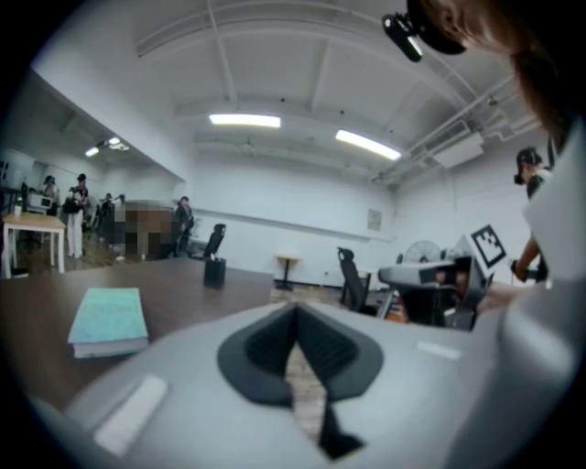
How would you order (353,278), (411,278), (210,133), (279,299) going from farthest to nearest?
1. (210,133)
2. (279,299)
3. (353,278)
4. (411,278)

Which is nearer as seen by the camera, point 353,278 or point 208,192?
point 353,278

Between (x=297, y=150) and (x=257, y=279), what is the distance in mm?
3019

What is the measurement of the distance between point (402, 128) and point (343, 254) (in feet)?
9.022

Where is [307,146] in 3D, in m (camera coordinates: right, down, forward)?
(0.293, -2.040, 2.911)

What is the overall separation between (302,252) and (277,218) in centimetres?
100.6

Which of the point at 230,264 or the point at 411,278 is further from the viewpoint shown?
the point at 230,264

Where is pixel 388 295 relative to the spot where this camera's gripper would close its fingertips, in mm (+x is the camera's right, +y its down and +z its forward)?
(139, 44, 70)

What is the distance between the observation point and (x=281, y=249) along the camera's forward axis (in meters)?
3.255

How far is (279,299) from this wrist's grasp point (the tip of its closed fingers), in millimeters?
2368

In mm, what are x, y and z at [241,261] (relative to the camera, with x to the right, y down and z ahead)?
(-1288, 687, 3168)

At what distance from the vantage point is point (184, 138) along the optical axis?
7.789ft

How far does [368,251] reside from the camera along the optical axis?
134.87 inches

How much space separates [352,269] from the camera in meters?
1.386

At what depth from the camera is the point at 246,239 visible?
10.526ft

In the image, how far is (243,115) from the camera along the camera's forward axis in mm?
1691

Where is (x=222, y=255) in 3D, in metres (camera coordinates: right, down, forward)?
(-1.784, 0.542, 3.139)

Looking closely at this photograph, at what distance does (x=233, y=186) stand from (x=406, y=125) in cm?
395.9

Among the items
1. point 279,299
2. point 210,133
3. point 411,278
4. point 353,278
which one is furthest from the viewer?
point 210,133

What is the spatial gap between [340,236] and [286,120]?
2.830 m

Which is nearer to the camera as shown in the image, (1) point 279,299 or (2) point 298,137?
(1) point 279,299

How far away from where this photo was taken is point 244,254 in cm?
318.5

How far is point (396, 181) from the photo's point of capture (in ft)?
11.132

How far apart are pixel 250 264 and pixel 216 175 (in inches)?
96.51

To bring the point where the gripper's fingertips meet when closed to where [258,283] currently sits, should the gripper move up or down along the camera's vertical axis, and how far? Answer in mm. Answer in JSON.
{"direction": "down", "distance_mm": 237}

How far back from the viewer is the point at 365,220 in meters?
3.439

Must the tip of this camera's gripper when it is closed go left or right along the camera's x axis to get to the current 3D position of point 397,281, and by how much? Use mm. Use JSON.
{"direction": "right", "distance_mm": 131}
